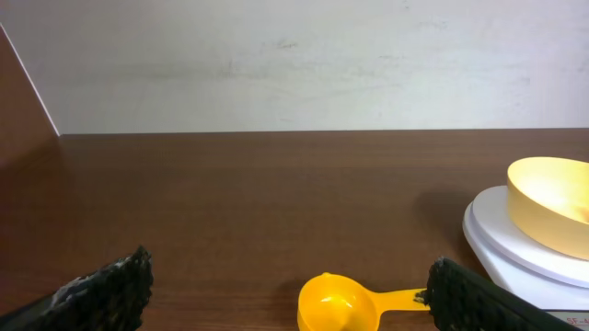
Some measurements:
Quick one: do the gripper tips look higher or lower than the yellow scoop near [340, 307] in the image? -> higher
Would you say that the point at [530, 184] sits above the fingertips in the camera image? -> yes
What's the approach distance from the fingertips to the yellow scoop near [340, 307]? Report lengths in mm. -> 107mm
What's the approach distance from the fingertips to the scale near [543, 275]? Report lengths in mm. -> 123mm
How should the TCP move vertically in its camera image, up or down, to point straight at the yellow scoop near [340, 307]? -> down
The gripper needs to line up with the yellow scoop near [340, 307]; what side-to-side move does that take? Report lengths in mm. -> right by 40mm
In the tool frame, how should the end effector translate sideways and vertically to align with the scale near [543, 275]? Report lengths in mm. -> right by 222mm / down by 131mm
